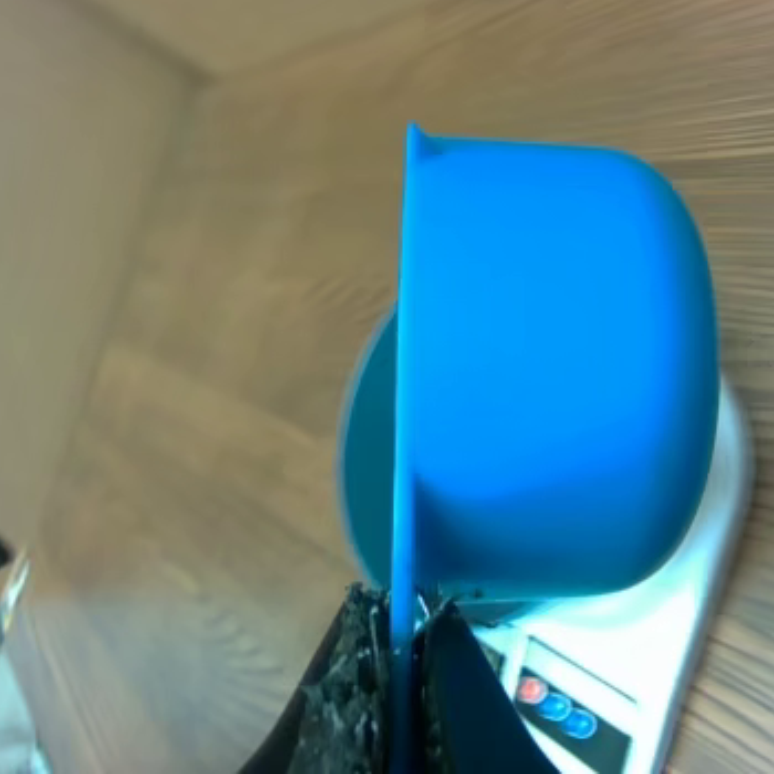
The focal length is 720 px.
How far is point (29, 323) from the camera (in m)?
0.884
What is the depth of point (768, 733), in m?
0.280
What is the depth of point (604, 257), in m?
0.101
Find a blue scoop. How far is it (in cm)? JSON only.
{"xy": [536, 394], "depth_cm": 9.6}
